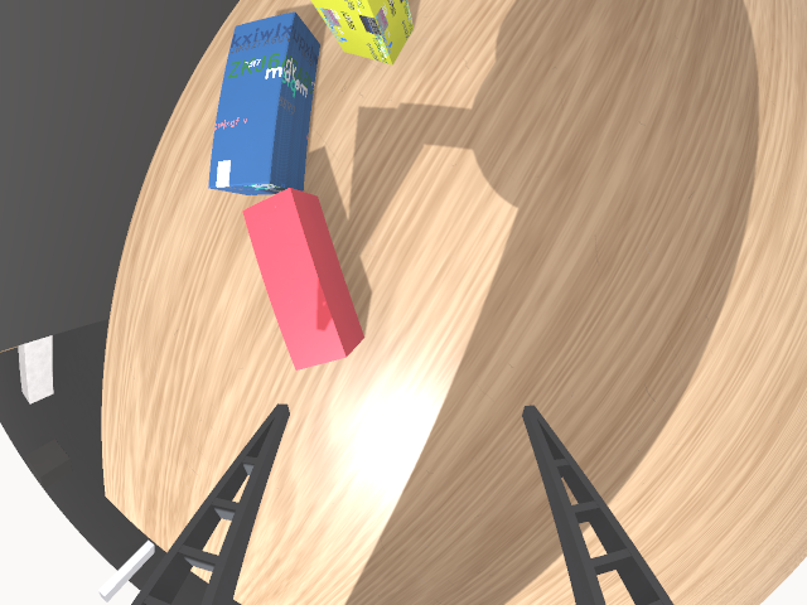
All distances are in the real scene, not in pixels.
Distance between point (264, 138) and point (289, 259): 5.9 centimetres
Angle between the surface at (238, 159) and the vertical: 90°
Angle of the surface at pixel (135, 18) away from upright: 0°
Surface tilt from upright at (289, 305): 90°
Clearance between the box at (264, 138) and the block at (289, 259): 0.5 centimetres
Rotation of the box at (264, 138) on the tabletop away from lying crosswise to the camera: 86°
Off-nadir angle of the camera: 13°
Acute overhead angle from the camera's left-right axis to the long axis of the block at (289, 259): 72°
